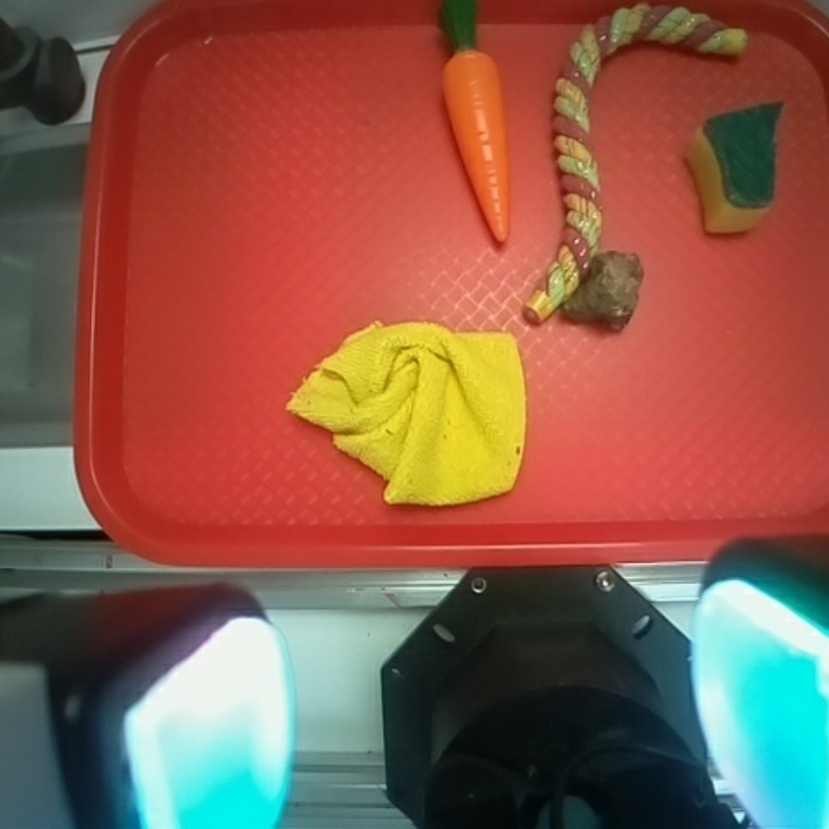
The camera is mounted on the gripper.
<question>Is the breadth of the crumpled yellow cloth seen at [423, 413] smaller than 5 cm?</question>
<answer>No.</answer>
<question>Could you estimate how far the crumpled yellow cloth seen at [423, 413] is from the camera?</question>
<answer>Approx. 26.2 cm.</answer>
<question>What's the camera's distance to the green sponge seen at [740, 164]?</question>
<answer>Approx. 26.3 cm.</answer>
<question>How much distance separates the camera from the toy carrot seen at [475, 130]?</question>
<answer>Approx. 27.3 cm.</answer>
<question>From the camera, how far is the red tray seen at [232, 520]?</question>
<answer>Approx. 27.8 cm.</answer>
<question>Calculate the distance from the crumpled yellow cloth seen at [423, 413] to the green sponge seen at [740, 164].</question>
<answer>Approx. 19.0 cm.</answer>
